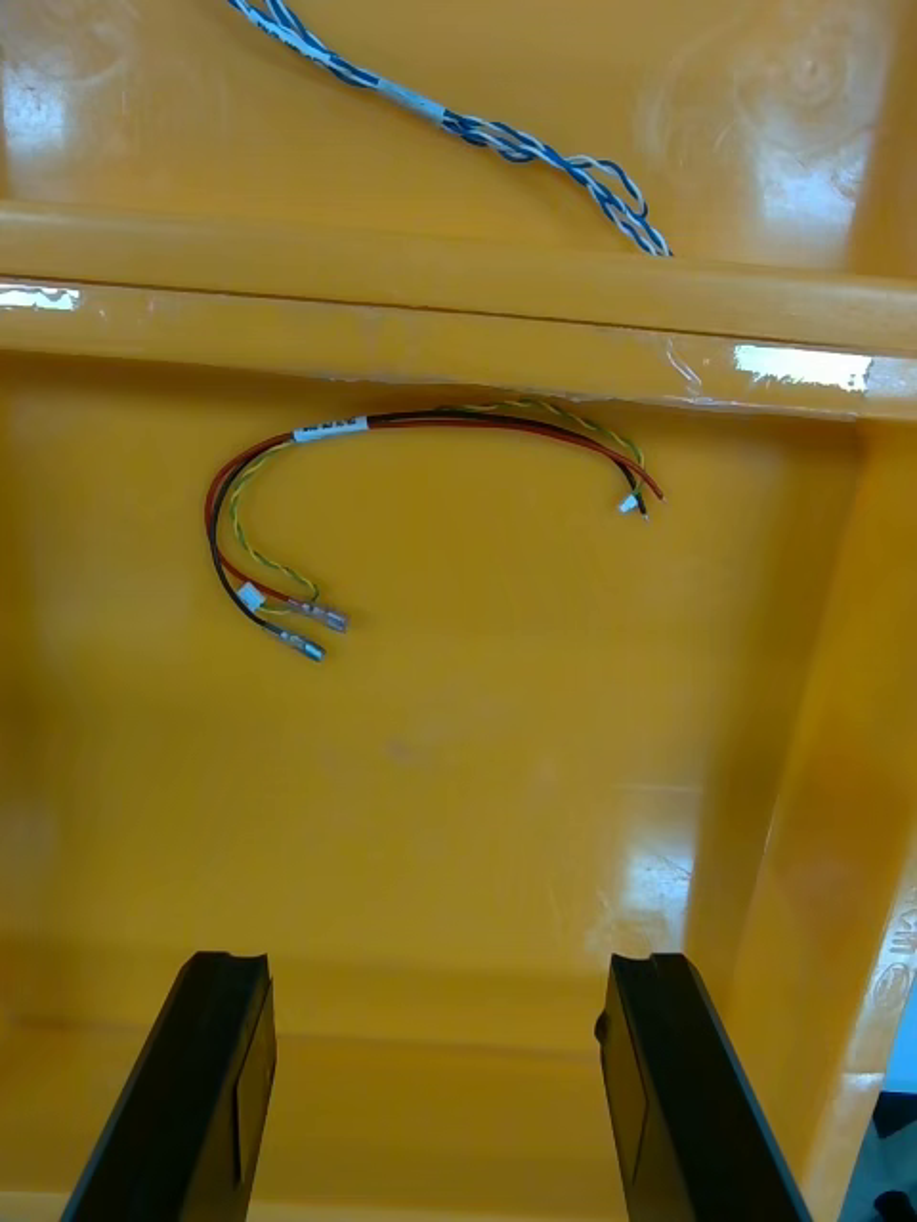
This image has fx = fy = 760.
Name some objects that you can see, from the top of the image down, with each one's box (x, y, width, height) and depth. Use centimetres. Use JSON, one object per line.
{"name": "yellow plastic bin", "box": [0, 0, 917, 1222], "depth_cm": 27.3}
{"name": "blue and white cable", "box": [229, 0, 442, 256], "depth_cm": 21.9}
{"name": "red and black wire", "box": [204, 409, 459, 231], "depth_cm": 24.4}

